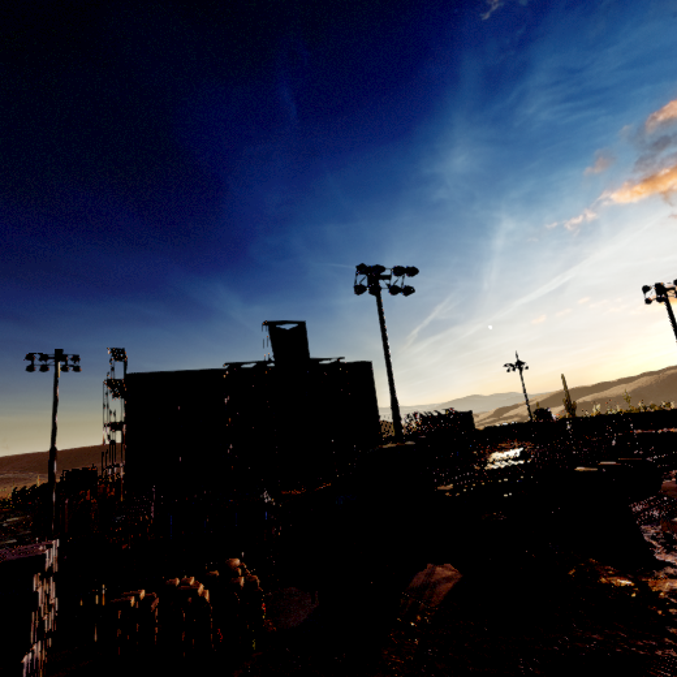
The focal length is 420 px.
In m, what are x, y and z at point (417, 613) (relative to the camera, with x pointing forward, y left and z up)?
(11.25, -2.09, -7.24)

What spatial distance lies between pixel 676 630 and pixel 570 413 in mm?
71250

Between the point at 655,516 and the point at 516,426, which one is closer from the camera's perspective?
the point at 655,516

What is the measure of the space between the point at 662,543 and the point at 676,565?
7.78 feet

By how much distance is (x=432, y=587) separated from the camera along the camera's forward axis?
41.8 ft

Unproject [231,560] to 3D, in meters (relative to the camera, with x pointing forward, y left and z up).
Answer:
(12.59, 3.16, -6.54)

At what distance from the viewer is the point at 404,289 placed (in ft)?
57.8

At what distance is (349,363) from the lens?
45223 millimetres

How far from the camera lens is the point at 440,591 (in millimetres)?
12380

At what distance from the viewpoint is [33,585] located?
31.2 ft

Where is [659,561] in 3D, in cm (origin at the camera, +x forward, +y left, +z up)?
(1079, -820, -568)

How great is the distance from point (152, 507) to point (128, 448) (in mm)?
5205

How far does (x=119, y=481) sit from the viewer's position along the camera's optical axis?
57382mm

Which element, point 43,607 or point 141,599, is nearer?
point 43,607

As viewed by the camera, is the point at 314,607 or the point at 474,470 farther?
the point at 474,470

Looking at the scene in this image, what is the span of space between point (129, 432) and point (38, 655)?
27.9m

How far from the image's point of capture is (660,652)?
27.1ft

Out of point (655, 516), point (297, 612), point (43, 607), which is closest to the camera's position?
point (43, 607)

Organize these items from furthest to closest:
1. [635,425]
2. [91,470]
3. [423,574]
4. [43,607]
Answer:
1. [635,425]
2. [91,470]
3. [423,574]
4. [43,607]

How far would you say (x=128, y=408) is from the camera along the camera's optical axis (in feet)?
118

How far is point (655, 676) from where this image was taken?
7601 millimetres

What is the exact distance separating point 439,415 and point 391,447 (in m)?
45.3

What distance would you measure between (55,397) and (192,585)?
60.3 ft
